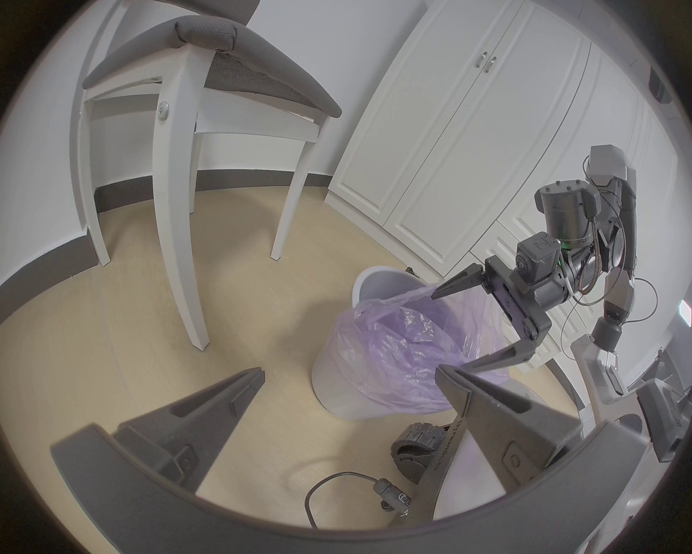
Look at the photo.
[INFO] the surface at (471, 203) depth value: 678 millimeters
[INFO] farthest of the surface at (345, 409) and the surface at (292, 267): the surface at (292, 267)
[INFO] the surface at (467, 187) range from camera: 662 millimeters
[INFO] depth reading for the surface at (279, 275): 523 millimeters
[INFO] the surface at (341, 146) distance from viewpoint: 1114 millimeters
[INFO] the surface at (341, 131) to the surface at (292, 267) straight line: 1005 millimeters
